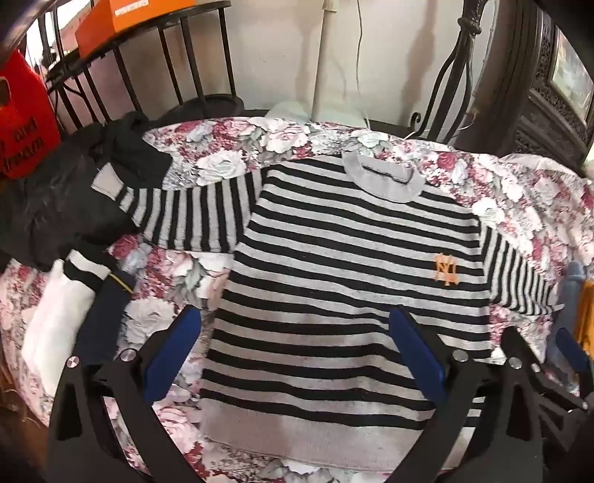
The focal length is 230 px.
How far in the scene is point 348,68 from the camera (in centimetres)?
64.6

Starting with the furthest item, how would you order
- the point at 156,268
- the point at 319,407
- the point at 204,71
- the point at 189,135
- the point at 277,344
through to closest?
the point at 204,71, the point at 189,135, the point at 156,268, the point at 277,344, the point at 319,407

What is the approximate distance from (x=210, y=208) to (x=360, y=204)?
10.24 inches

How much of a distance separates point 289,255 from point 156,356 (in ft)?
0.910

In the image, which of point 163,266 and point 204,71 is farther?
point 204,71

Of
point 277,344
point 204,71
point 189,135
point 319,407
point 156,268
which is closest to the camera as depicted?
point 319,407

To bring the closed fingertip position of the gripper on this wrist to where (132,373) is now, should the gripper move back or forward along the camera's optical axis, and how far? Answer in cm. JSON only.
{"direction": "back", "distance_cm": 7.8}

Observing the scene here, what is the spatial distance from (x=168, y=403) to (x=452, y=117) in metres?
1.239

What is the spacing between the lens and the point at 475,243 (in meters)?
0.324

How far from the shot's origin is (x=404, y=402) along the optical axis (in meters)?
0.203

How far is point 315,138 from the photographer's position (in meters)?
0.446

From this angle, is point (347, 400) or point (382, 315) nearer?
point (347, 400)

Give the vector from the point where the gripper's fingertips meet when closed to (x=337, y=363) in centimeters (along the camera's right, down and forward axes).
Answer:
(5.4, 11.5, 11.9)

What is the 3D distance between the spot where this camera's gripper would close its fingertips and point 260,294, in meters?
0.188

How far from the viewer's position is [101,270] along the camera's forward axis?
272 mm

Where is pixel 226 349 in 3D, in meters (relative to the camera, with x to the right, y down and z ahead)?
(-0.088, 0.139, 0.264)

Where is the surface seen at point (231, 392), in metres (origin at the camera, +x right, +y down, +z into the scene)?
(-0.076, 0.182, 0.224)

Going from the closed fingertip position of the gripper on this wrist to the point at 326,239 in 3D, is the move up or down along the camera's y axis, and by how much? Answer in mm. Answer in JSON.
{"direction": "up", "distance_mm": 40}

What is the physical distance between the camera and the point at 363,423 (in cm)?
19.2

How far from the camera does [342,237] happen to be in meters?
0.350

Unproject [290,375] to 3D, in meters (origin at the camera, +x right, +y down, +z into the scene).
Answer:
(-0.005, 0.165, 0.248)

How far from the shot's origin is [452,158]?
391 mm

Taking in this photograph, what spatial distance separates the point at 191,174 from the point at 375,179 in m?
0.359

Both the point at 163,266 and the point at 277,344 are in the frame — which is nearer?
the point at 277,344

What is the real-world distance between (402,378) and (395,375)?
0.037 feet

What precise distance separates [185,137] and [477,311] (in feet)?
2.190

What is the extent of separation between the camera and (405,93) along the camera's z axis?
685mm
